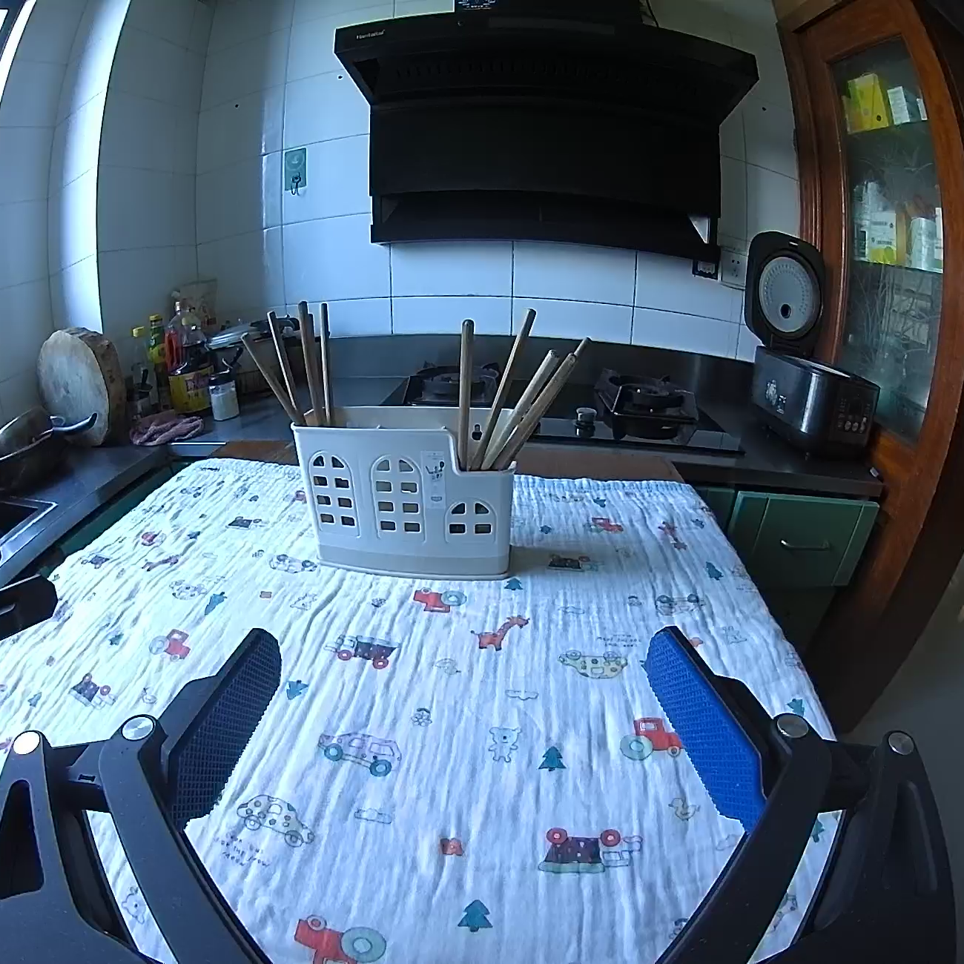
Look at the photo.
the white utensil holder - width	185 mm.
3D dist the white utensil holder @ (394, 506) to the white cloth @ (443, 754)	211 mm.
